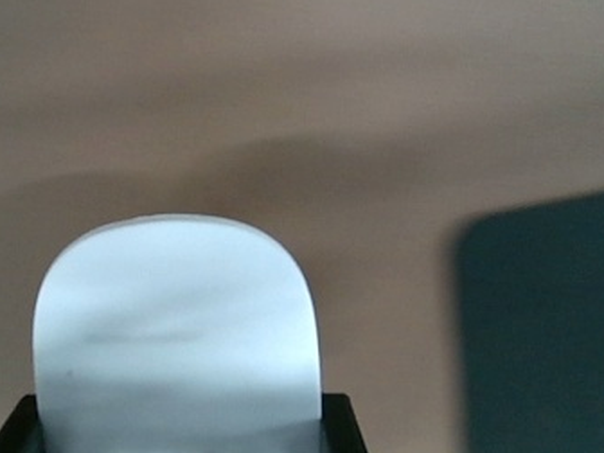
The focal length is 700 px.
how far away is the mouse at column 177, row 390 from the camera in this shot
Roughly 14.7 cm from the viewpoint.
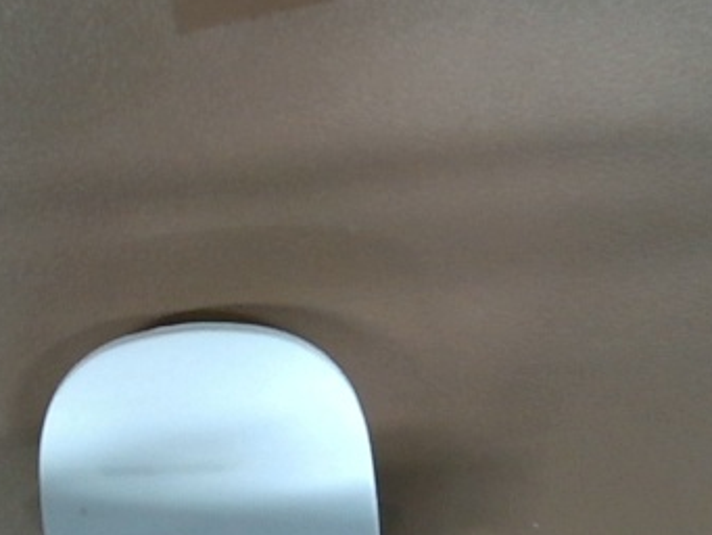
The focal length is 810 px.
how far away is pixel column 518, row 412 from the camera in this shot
Roughly 15.6 cm from the viewpoint.
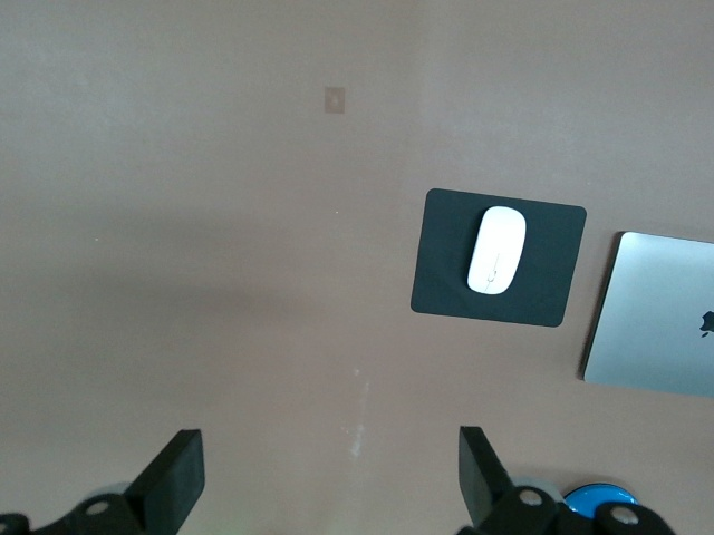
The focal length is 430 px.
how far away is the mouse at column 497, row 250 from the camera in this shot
Roughly 54.2 cm from the viewpoint.
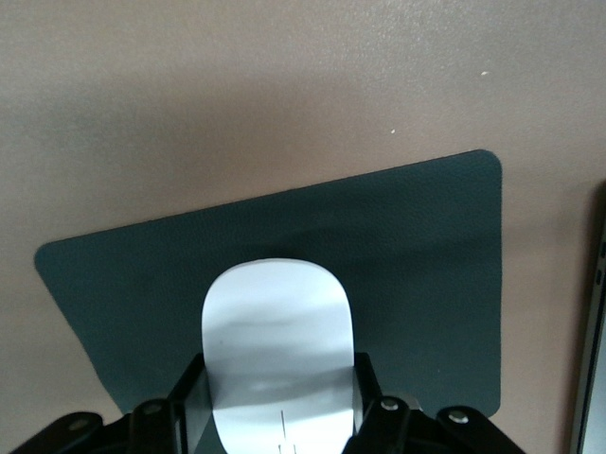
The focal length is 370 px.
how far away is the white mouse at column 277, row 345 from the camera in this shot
Roughly 14.8 cm from the viewpoint.
